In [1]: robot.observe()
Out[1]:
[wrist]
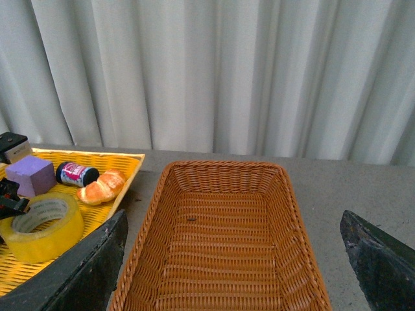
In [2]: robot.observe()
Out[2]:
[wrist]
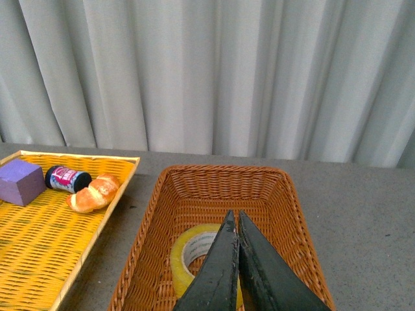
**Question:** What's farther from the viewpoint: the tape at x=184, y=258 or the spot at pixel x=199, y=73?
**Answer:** The spot at pixel x=199, y=73.

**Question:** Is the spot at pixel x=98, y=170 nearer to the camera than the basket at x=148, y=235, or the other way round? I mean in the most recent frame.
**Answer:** The basket at x=148, y=235.

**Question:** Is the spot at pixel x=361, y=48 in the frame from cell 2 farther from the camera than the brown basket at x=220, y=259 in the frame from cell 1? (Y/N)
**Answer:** Y.

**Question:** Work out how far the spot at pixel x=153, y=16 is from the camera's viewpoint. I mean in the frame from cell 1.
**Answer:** 22.1 inches.

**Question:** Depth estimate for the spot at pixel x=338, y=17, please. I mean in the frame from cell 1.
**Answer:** 21.9 inches.

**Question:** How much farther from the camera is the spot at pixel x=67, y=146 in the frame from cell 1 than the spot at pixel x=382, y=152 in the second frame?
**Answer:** 4.0 inches.

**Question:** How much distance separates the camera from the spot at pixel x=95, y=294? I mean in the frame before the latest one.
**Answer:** 3.1 inches.

